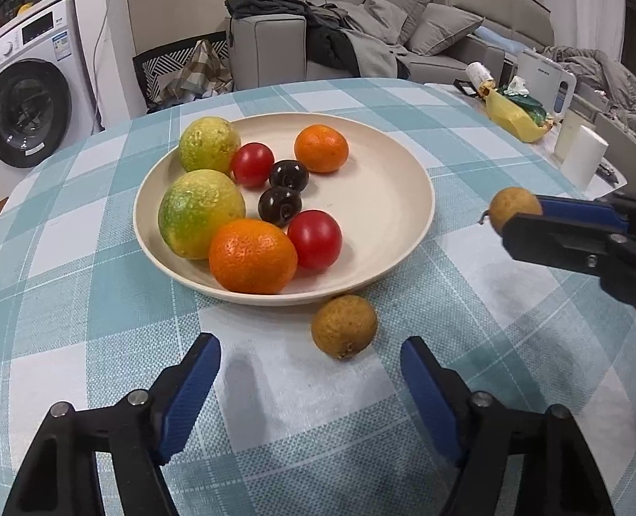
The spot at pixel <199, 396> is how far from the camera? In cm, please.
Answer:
8.8 cm.
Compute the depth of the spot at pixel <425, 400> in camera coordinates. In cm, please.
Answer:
8.5 cm.
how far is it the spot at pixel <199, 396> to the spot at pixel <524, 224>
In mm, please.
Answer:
134 mm.
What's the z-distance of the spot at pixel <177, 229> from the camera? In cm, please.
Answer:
15.2 cm.
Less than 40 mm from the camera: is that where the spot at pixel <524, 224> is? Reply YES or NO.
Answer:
NO.
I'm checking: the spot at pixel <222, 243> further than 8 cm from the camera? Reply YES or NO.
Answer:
YES.
